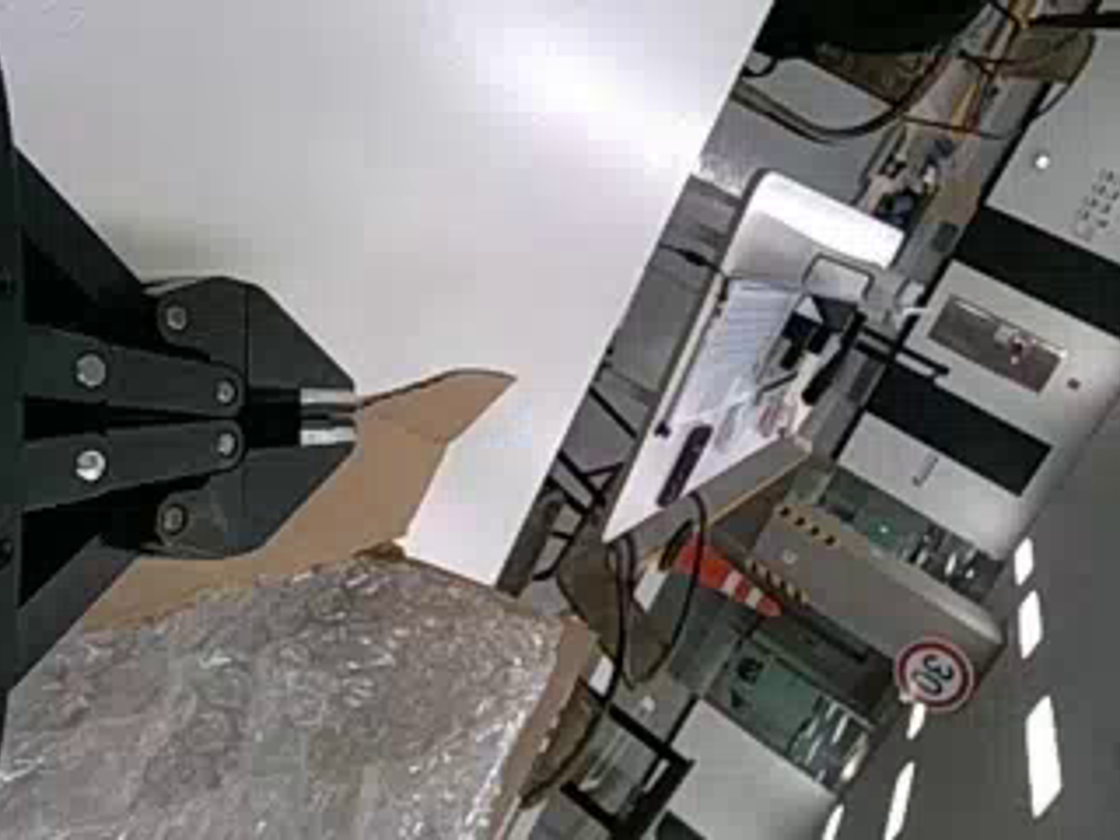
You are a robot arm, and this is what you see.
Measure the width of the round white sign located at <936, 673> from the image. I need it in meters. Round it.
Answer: Approx. 0.44 m
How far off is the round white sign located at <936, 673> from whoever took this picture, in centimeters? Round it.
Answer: Approx. 464 cm
